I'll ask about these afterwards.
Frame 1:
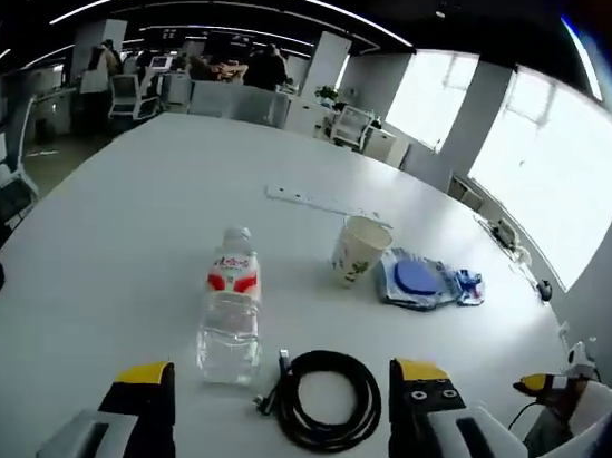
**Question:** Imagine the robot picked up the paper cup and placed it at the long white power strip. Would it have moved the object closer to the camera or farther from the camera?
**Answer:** farther

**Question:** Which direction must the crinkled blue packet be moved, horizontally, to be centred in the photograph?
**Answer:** left

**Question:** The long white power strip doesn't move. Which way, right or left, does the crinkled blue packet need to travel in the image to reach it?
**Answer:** left

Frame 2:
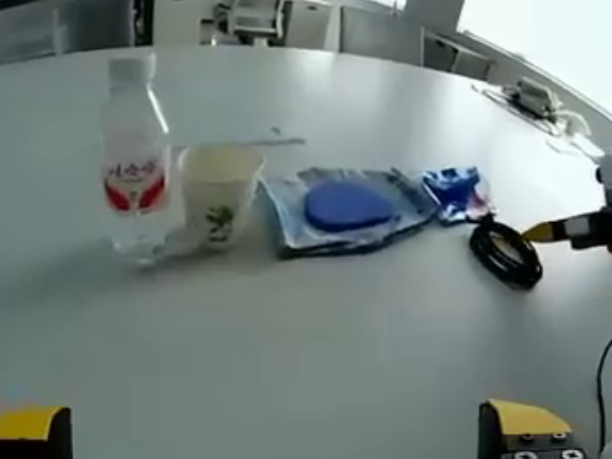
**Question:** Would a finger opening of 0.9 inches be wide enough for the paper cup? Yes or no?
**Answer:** no

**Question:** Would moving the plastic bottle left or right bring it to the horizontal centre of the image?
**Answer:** right

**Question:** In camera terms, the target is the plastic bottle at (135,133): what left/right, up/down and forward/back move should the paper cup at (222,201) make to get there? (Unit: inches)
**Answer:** left by 2.0 inches; up by 1.5 inches; back by 2.6 inches

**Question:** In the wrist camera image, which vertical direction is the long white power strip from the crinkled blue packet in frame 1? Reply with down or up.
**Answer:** up

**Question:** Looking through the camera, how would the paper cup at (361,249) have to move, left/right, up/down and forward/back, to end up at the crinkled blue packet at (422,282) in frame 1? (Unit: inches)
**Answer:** right by 6.1 inches; down by 2.0 inches; forward by 3.7 inches

